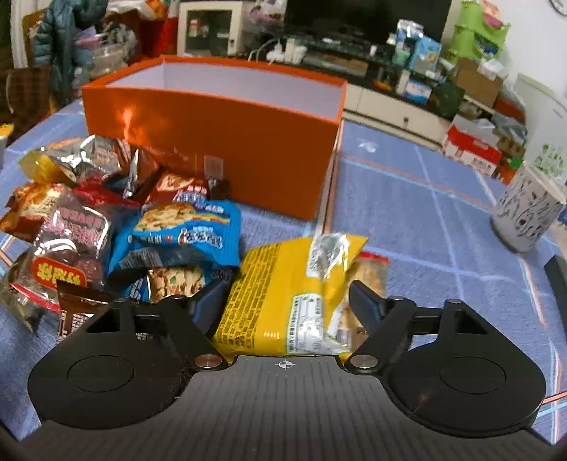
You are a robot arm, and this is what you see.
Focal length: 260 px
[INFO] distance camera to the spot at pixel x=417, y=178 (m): 0.365
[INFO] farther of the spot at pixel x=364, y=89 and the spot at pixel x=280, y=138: spot at pixel x=364, y=89
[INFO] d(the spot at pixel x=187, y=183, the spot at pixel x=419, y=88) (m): 1.459
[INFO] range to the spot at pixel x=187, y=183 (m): 0.221
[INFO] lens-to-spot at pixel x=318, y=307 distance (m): 0.127
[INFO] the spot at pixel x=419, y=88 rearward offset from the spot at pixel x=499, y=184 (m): 0.767
